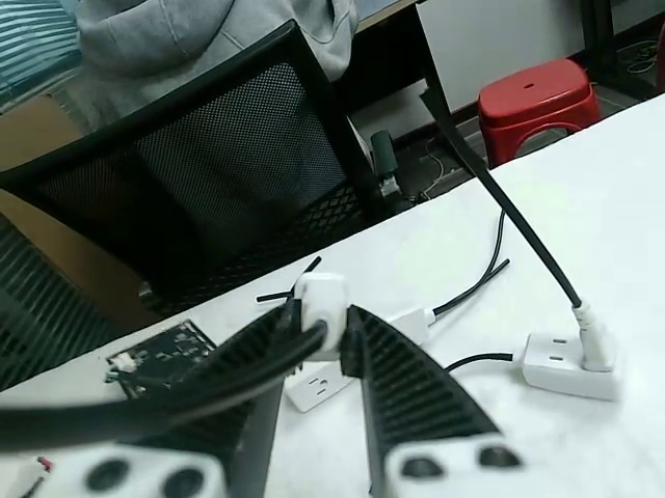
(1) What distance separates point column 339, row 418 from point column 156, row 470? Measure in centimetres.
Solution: ~25.1 centimetres
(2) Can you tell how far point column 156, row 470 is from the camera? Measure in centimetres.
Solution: ~7.3 centimetres
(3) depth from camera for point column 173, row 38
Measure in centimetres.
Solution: ~65.8 centimetres
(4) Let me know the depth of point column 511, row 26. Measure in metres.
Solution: ~1.729 metres
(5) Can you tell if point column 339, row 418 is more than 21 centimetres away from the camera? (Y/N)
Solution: Y
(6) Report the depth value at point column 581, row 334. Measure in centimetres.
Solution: ~24.8 centimetres
